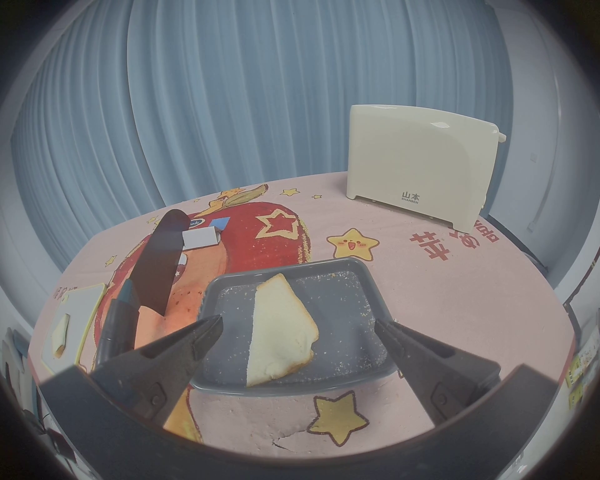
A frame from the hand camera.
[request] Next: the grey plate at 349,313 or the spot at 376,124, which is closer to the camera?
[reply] The grey plate at 349,313 is the nearer one.
